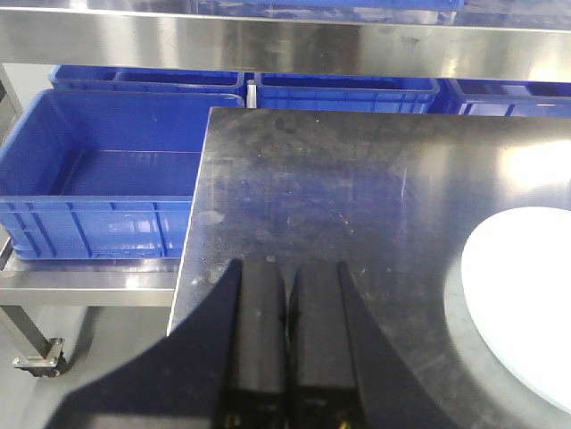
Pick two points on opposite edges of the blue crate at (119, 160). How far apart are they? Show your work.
Actual span ≈ 34.2 cm
Opposite edges: (117, 257), (122, 92)
Span in pixels = √((122 − 117)² + (257 − 92)²) = 165 px
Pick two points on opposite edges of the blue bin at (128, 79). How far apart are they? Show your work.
Actual span ≈ 41.1 cm
Opposite edges: (49, 76), (244, 84)
Span in pixels = √((244 − 49)² + (84 − 76)²) = 195 px
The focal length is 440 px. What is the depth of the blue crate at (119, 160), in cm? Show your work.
Depth = focal length × actual span ÷ span in pixels = 440 × 34.2 ÷ 165 = 91.2 cm
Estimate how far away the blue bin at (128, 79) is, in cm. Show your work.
Depth = focal length × actual span ÷ span in pixels = 440 × 41.1 ÷ 195 = 92.7 cm
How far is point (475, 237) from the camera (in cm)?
35.9
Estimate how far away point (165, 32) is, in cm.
43.1
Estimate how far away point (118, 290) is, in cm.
77.8
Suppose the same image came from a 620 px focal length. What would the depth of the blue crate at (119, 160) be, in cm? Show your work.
Depth = focal length × actual span ÷ span in pixels = 620 × 34.2 ÷ 165 = 128.5 cm
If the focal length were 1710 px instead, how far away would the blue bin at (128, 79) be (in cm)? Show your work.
Depth = focal length × actual span ÷ span in pixels = 1710 × 41.1 ÷ 195 = 360.4 cm
